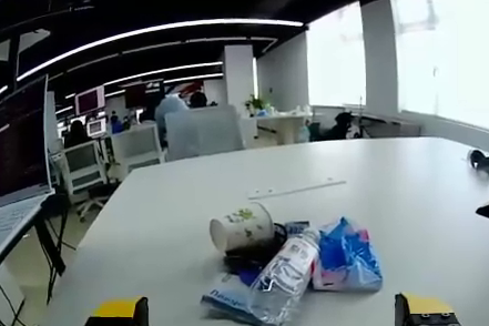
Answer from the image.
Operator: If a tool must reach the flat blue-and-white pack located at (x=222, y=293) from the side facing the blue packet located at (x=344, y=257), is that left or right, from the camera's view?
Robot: Right.
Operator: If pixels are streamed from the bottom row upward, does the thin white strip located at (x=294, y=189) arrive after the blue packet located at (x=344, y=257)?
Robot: Yes.
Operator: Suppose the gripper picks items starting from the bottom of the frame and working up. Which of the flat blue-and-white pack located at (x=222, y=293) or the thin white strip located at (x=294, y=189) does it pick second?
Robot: The thin white strip.
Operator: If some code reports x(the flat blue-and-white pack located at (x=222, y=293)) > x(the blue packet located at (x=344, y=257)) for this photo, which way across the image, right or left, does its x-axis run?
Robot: Left.
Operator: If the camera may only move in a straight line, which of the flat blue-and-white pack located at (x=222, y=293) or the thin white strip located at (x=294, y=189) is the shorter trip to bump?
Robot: The flat blue-and-white pack.
